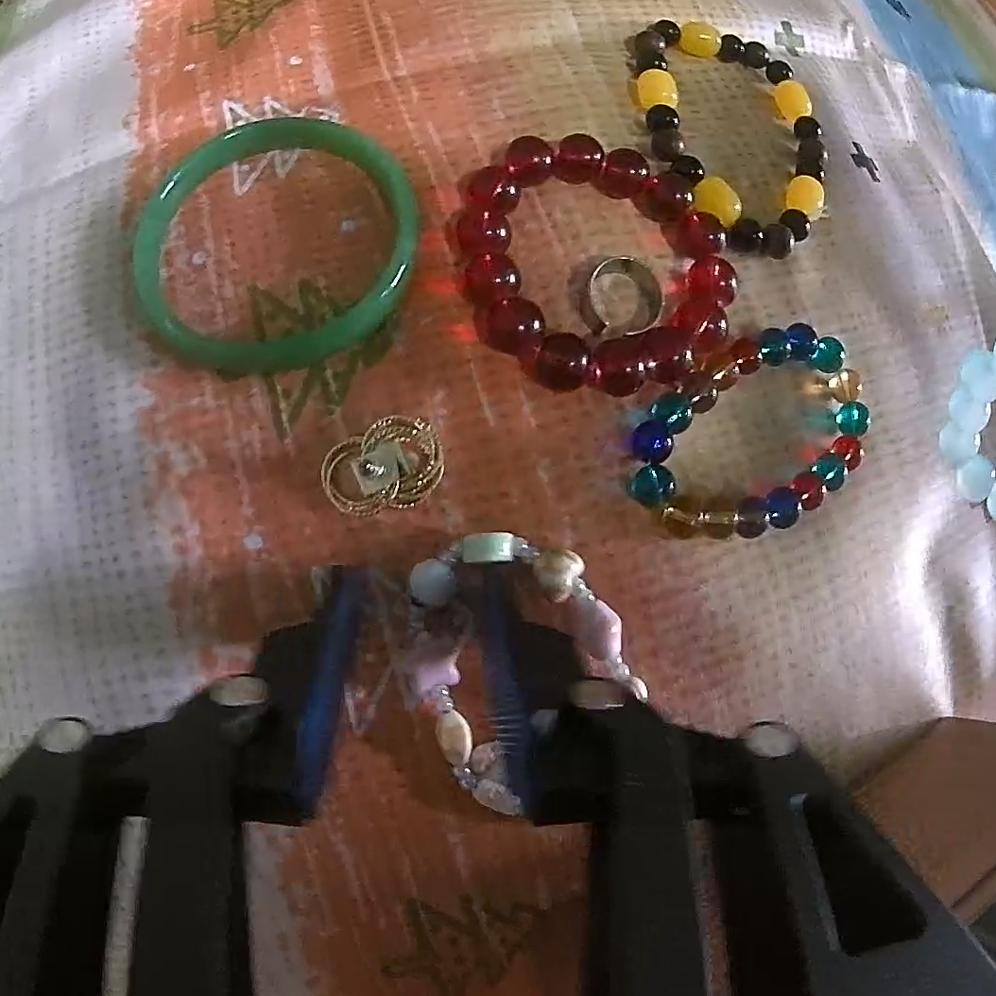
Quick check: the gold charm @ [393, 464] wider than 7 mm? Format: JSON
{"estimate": true}
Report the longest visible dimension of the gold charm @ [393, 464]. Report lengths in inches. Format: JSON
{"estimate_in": 1.0}
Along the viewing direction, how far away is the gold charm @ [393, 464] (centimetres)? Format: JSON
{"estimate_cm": 12.3}
